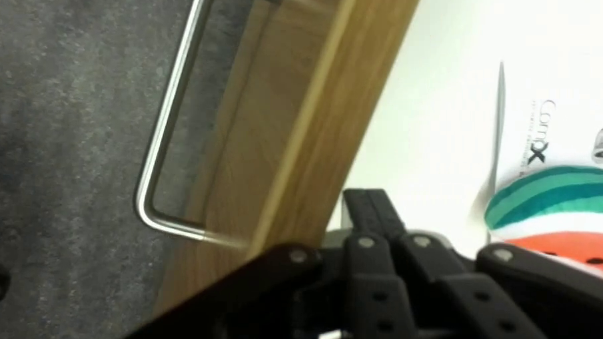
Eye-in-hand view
Input: Let me know how far beyond the point at (550, 284) the point at (174, 161) sits along the viewing direction.
A: 0.595 m
B: 0.881 m
Output: B
Input: How far from the camera would you say the point at (98, 213) is?
A: 0.605 m
B: 1.653 m
C: 1.000 m
D: 2.733 m
Output: C
Input: Report the depth value at the point at (175, 203).
A: 1.025 m
B: 6.391 m
C: 3.473 m
D: 1.887 m
Output: A
Input: What's the camera depth reading for the point at (226, 308)?
A: 0.160 m
B: 0.101 m
Output: B
